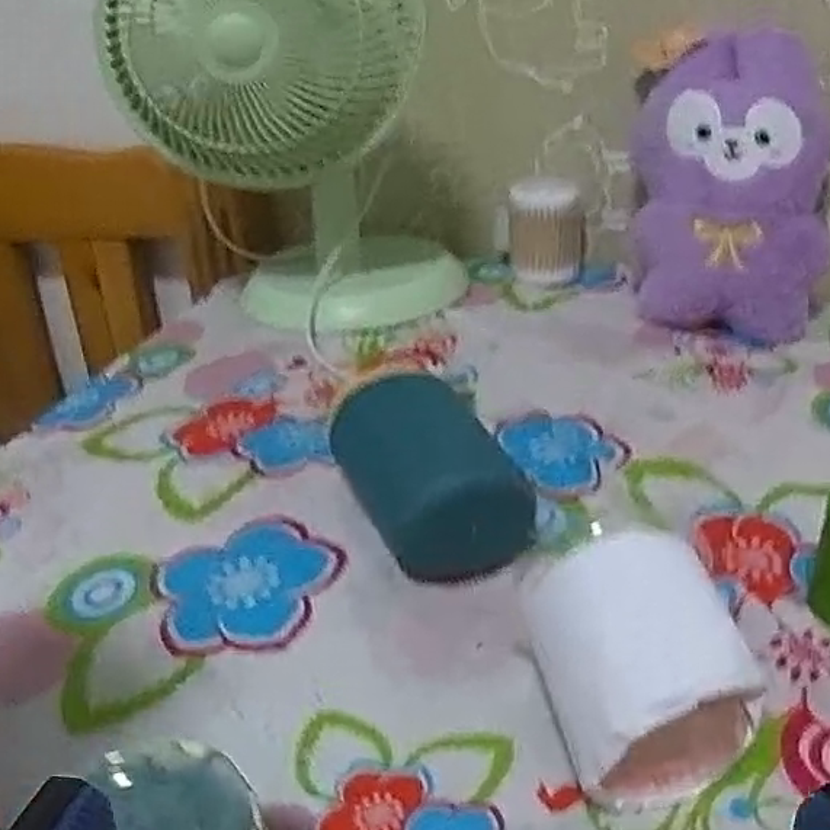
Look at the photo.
**Question:** If only a small saucer is free to put one down on, which would fit on it less easily, the purple plush toy or the dark teal cylinder at (439, 489)?
**Answer:** The purple plush toy

**Question:** Would the centre of the photo get closer to the pale green fan if the pale green fan were nudged slightly rightward?
**Answer:** Yes

**Question:** To move the purple plush toy toward the middle of the image, do I slide it right or left?
**Answer:** Left

**Question:** For the dark teal cylinder at (439, 489) and the purple plush toy to be equally far from the camera by moving only the dark teal cylinder at (439, 489), should the dark teal cylinder at (439, 489) go away from the camera or toward the camera?
**Answer:** Away from the camera

**Question:** If the camera were focused on the dark teal cylinder at (439, 489), would switching to the purple plush toy mean focusing nearer?
**Answer:** No

**Question:** Would a photo of the dark teal cylinder at (439, 489) taken from the same distance as one of the purple plush toy show it smaller?
**Answer:** Yes

